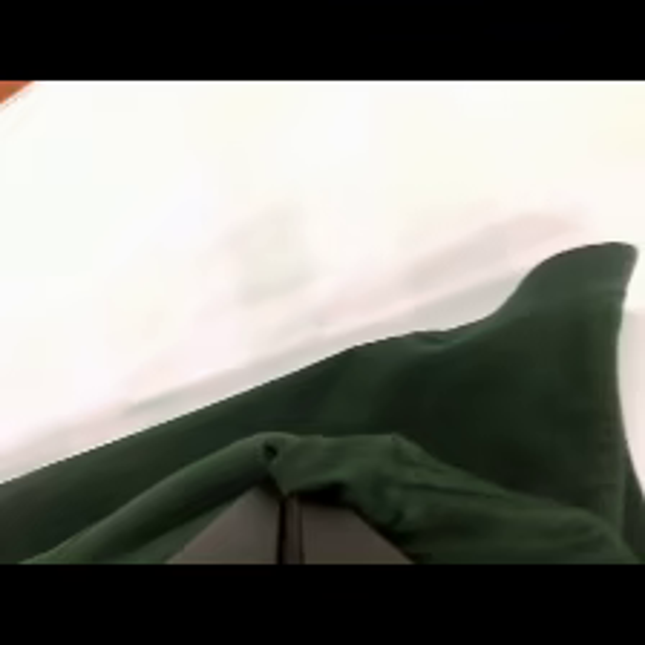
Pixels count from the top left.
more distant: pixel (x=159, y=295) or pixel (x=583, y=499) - Pixel (x=159, y=295).
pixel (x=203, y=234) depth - 31 centimeters.
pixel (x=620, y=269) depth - 23 centimeters.
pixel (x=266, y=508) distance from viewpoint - 16 centimeters.
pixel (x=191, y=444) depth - 29 centimeters.
